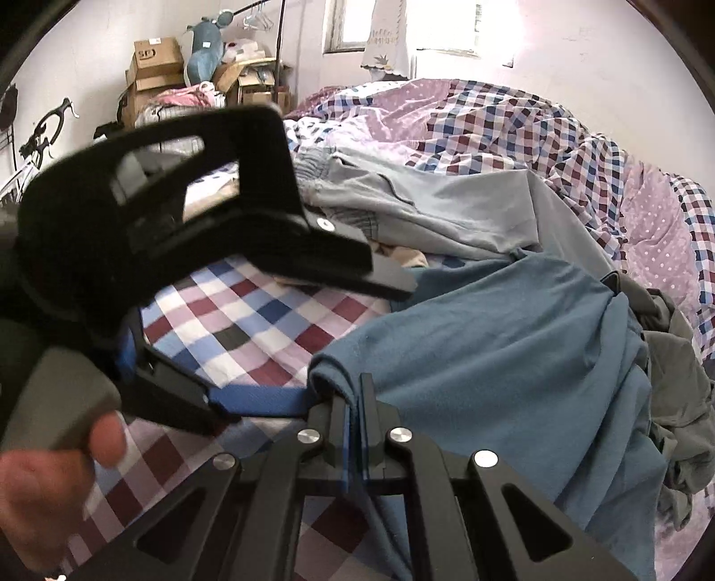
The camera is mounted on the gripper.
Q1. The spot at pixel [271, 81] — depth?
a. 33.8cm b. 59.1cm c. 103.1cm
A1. c

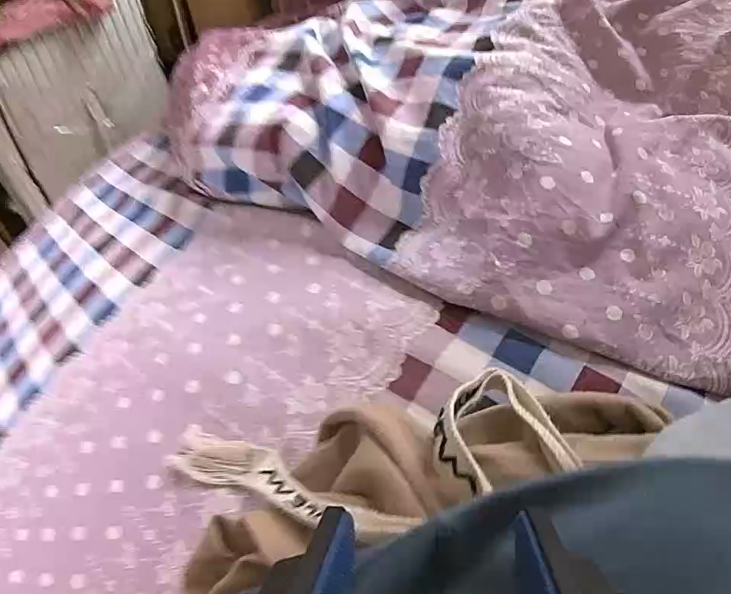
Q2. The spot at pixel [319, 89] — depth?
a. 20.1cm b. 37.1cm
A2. b

